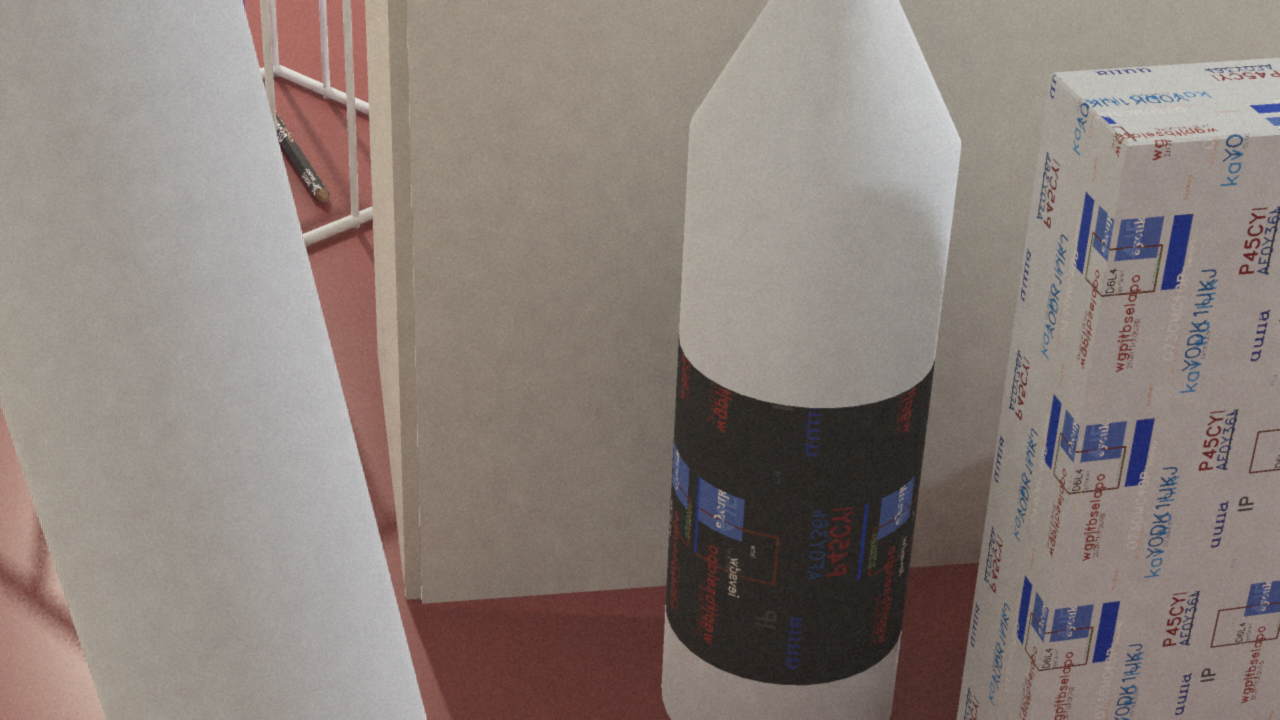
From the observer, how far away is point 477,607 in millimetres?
819

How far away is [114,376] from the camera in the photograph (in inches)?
14.41

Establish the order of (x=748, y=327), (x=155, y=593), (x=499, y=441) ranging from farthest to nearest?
(x=499, y=441) > (x=748, y=327) > (x=155, y=593)

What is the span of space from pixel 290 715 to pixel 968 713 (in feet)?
1.19

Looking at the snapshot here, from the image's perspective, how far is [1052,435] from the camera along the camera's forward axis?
0.62m

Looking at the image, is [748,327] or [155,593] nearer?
[155,593]

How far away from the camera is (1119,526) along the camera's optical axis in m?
0.62

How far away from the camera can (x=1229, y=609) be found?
25.64 inches

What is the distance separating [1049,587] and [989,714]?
0.251 ft

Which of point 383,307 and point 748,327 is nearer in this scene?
point 748,327

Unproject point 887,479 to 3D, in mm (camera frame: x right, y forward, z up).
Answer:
(83, 688, -40)

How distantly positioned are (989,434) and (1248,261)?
0.822 ft

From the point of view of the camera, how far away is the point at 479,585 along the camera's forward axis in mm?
820

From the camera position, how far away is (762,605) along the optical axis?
705 millimetres

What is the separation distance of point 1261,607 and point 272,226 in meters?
0.40

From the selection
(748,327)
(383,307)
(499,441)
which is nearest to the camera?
(748,327)

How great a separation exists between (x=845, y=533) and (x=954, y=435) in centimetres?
14.6

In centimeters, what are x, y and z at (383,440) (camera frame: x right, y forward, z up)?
(-11.6, 92.4, -3.6)

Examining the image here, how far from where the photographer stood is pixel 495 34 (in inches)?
27.69

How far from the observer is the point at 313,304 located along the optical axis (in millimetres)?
396

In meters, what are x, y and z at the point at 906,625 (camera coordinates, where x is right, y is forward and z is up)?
(0.107, 0.818, -0.107)

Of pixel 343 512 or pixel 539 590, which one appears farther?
pixel 539 590

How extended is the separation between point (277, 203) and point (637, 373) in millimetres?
409
